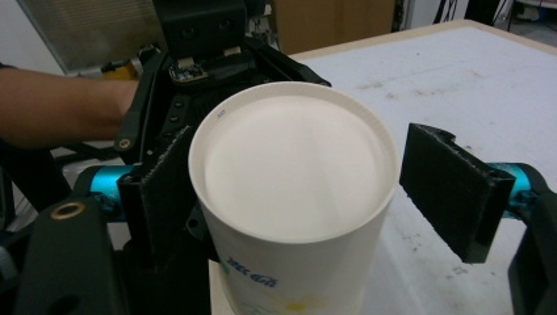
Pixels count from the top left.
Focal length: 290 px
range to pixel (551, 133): 294 millimeters
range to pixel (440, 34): 531 millimeters
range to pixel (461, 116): 336 millimeters
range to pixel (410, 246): 220 millimeters
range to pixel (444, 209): 79 millimeters
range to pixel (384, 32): 1897 millimeters
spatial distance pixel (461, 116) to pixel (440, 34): 280 millimeters
